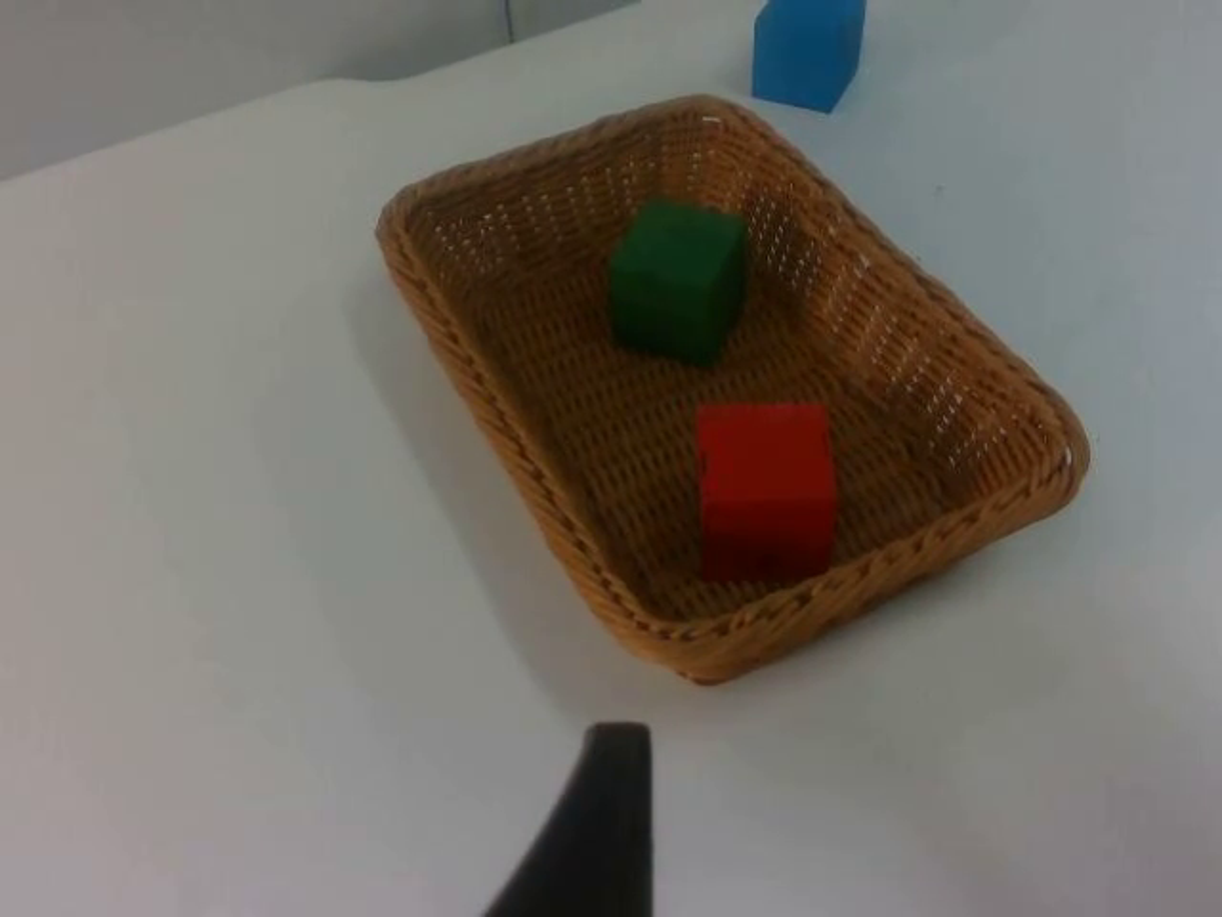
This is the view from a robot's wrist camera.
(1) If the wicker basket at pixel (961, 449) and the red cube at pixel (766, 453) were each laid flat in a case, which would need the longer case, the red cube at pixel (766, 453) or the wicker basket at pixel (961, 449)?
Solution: the wicker basket
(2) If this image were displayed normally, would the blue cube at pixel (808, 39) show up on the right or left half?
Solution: right
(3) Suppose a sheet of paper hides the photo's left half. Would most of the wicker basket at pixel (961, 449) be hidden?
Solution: no
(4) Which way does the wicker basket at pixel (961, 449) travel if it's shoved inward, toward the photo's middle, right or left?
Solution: left
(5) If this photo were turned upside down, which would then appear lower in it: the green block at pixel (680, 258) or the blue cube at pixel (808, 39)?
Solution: the blue cube
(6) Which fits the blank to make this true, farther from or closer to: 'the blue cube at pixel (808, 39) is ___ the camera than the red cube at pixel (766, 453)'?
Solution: farther from
